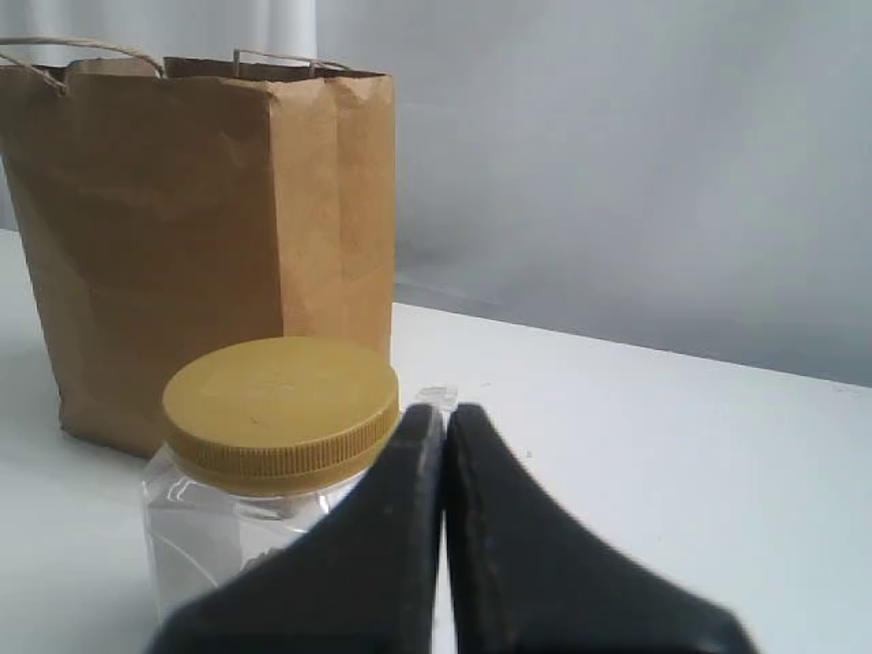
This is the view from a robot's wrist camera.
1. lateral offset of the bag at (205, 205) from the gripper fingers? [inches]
left: 5.1
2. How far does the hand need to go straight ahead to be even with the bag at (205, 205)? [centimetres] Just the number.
27.9
